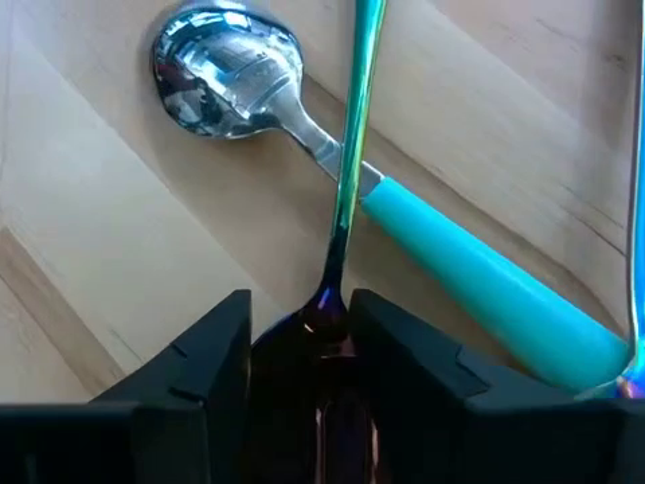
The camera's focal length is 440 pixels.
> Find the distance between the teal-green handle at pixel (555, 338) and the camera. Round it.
Relative to the camera, the teal-green handle at pixel (555, 338) sits at a depth of 9 centimetres.
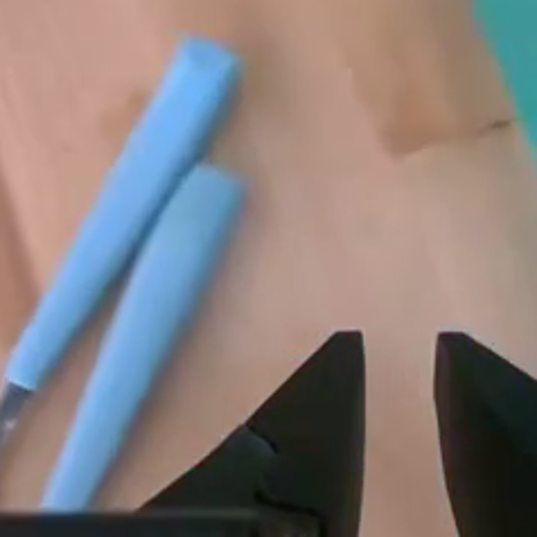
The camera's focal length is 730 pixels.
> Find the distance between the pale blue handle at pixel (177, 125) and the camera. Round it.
Relative to the camera, the pale blue handle at pixel (177, 125) sits at a depth of 17 centimetres.
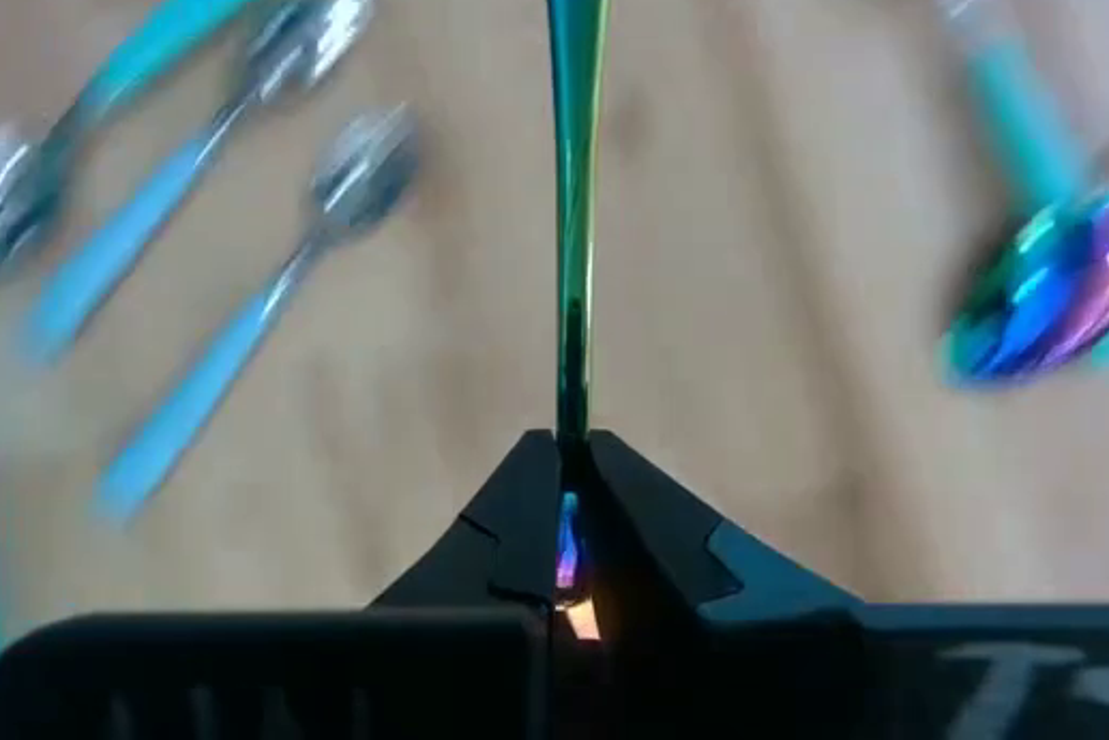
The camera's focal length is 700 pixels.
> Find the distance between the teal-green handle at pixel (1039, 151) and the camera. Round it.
Relative to the camera, the teal-green handle at pixel (1039, 151) sits at a depth of 23 centimetres.
